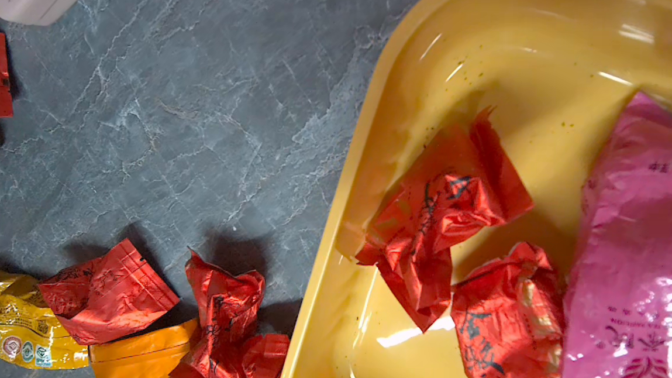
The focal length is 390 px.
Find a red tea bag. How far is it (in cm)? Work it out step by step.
Position in the image: (459, 192)
Endpoints: (388, 285), (502, 149)
Span in the image = sqrt((502 - 388)^2 + (285 - 149)^2) = 177 px
True span: about 7.6 cm
Distance = focal length * true span / span in the image = 390 * 7.6 / 177 = 16.7 cm
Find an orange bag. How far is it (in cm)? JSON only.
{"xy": [132, 365], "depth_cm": 27.9}
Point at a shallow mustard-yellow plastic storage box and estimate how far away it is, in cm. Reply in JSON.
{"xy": [538, 35], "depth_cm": 17.3}
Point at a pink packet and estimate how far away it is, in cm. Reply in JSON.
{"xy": [651, 362], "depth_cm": 14.4}
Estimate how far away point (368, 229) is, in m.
0.193
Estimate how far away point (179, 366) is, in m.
0.258
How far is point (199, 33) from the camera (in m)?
0.229
